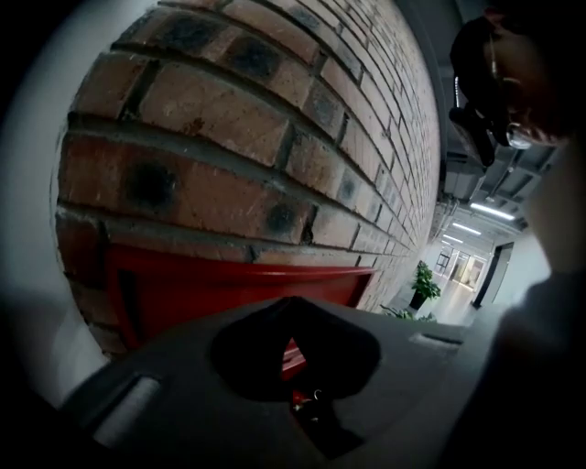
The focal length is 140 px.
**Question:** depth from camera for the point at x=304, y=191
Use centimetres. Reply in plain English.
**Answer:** I'd say 14.0 cm.

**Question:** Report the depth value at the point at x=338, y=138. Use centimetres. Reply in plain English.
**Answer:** Maybe 14.1 cm.

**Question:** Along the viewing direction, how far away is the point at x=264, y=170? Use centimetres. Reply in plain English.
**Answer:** 10.9 cm from the camera.

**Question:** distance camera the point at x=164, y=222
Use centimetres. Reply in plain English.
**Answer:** Approximately 7.7 cm.

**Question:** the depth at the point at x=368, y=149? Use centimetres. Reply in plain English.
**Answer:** 18.1 cm or so.

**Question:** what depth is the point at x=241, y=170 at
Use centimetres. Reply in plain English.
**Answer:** I'd say 9.9 cm.

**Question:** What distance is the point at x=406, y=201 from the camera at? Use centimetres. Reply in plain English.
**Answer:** Somewhere near 39.9 cm.

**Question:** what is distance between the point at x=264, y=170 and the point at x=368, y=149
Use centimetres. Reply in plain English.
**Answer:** About 17.8 cm, straight-line.

